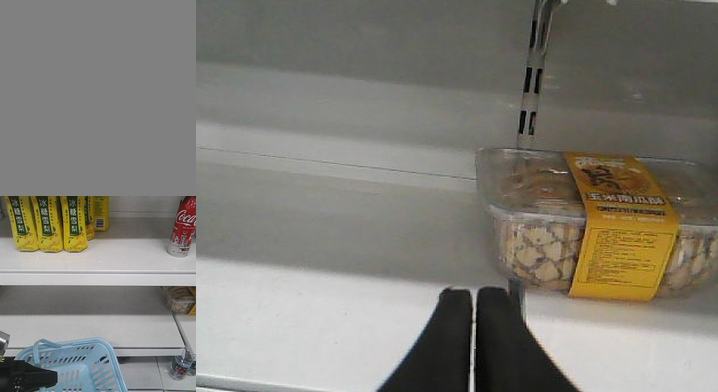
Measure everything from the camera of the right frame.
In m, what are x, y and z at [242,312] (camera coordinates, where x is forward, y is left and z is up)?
(0.455, 0.168, -0.092)

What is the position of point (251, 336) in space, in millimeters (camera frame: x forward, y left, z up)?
(431, 152, -105)

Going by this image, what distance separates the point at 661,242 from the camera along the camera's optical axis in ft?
1.481

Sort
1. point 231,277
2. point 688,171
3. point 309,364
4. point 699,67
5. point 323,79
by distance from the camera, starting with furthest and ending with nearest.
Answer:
1. point 323,79
2. point 699,67
3. point 688,171
4. point 231,277
5. point 309,364

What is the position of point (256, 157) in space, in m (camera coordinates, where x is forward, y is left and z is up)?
(0.708, 0.247, 0.047)

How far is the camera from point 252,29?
0.642 meters

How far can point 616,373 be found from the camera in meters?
0.415

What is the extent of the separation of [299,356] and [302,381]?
2.6cm

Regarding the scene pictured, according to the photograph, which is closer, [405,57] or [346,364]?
[346,364]

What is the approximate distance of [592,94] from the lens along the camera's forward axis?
0.625 m

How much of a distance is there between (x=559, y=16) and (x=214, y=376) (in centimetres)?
45.8

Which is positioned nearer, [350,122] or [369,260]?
[369,260]

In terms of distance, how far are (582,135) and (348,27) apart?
0.946 feet

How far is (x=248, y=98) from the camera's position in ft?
2.226

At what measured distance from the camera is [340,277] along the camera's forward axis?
507 mm

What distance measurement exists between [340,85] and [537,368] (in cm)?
61.1

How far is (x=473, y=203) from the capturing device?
2.171 ft

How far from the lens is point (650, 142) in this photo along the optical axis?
64.2 cm

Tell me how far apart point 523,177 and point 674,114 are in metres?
0.220

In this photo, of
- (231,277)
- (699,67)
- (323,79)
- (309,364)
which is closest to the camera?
(309,364)

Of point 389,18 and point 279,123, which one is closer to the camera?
point 389,18

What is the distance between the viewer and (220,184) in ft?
2.189

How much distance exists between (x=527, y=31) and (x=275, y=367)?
0.410 meters
